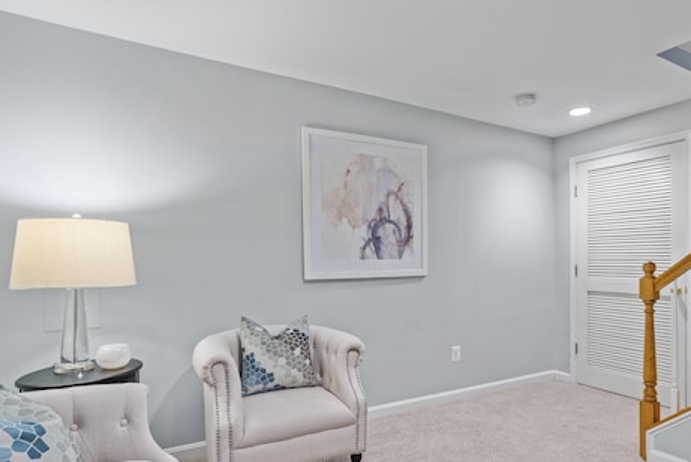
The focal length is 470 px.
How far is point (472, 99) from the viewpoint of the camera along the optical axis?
345cm

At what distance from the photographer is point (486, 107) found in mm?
3605

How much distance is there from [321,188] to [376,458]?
1741 millimetres

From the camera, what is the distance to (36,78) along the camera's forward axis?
258 centimetres

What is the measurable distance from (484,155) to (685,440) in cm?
255

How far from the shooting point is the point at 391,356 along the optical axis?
11.3 ft

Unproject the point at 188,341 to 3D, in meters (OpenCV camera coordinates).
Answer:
(-0.90, 0.65, 2.80)

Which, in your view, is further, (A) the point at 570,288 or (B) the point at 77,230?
(A) the point at 570,288

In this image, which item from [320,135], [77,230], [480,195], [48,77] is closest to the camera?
[77,230]

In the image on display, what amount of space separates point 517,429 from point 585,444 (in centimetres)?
44

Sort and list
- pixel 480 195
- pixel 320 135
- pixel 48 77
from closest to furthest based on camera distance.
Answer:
pixel 48 77 → pixel 320 135 → pixel 480 195

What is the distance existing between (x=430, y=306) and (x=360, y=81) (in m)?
1.74

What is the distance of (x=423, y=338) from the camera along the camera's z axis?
11.7ft

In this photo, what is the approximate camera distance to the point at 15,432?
121 cm

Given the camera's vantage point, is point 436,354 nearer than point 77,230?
No

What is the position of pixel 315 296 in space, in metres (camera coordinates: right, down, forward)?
(-0.19, 0.45, 3.19)

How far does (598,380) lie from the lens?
150 inches

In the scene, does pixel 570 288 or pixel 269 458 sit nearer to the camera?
pixel 269 458

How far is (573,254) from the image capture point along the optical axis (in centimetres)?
411

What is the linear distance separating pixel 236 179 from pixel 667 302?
332cm

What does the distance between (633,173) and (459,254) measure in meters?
1.57

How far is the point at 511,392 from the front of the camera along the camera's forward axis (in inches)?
151

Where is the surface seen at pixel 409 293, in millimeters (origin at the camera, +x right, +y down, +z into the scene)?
(506, 484, 3548)
